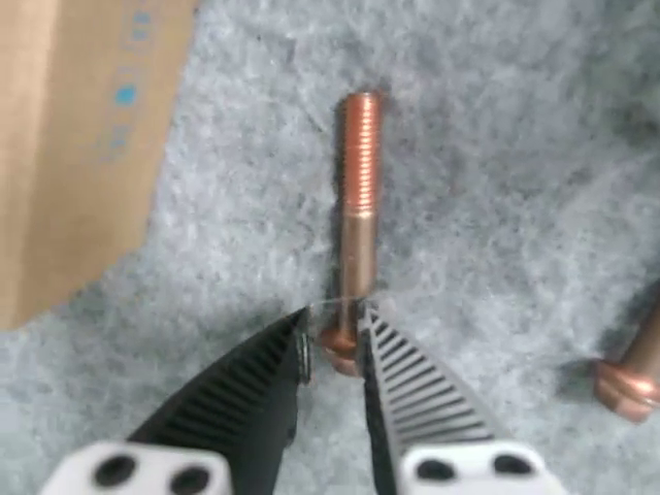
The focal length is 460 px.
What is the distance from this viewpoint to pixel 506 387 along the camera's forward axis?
0.139 meters

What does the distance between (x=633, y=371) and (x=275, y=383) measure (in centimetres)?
9.4

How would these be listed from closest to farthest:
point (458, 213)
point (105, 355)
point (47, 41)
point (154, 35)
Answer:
point (47, 41)
point (154, 35)
point (458, 213)
point (105, 355)

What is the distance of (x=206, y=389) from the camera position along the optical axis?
3.80 inches

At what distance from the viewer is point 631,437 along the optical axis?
5.53 inches

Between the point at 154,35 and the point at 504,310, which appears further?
the point at 504,310

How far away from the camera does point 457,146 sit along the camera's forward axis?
4.51 inches

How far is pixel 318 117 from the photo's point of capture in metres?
0.116

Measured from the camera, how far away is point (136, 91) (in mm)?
96

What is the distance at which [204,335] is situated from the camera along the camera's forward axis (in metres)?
0.145

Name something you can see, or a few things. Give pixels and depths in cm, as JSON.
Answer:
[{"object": "bolt", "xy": [356, 206], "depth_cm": 11.8}]

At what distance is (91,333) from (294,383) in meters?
0.076

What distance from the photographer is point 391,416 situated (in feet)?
0.284

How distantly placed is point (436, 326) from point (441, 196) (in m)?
0.039

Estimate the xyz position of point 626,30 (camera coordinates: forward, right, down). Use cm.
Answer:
(10.1, 6.4, -4.7)

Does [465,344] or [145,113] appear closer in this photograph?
[145,113]

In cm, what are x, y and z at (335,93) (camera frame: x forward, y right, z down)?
(11.3, 0.1, -3.8)

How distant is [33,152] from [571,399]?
0.482 ft
